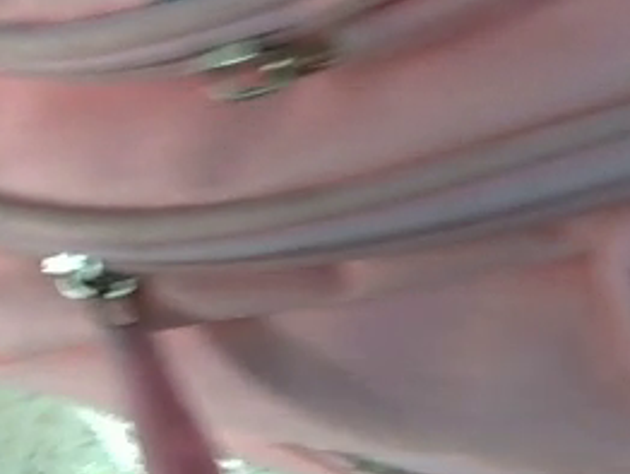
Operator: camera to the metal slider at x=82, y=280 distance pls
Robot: 13.8 cm.
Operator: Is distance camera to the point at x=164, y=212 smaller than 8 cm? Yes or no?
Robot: No.
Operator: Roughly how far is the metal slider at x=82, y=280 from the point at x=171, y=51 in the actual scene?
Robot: 3.9 cm.
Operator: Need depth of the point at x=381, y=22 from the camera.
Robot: 12.2 cm.
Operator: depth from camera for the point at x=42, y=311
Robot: 14.3 cm.
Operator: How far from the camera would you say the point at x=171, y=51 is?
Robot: 11.9 cm.
